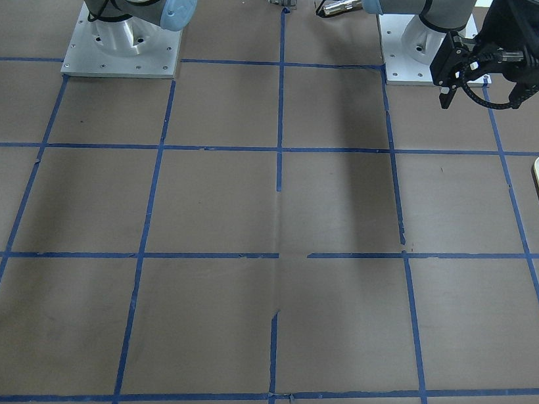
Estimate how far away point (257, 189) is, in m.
0.919
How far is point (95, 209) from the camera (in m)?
0.878
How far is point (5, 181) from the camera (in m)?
0.901
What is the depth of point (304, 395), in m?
0.737
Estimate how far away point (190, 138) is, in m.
0.978
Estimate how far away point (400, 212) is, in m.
0.908
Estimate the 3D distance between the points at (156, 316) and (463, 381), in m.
0.531
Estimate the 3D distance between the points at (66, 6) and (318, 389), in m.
1.095
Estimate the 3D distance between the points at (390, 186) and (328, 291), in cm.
25.9
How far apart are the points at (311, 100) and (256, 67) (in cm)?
16.1
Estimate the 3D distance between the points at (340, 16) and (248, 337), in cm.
81.7
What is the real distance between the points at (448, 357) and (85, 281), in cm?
64.7
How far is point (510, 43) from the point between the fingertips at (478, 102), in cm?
12.8
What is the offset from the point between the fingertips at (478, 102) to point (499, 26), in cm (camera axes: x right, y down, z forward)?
-2.3, -5.4, -12.2
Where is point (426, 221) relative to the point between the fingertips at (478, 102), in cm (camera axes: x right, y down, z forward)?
1.3, 17.4, 32.2
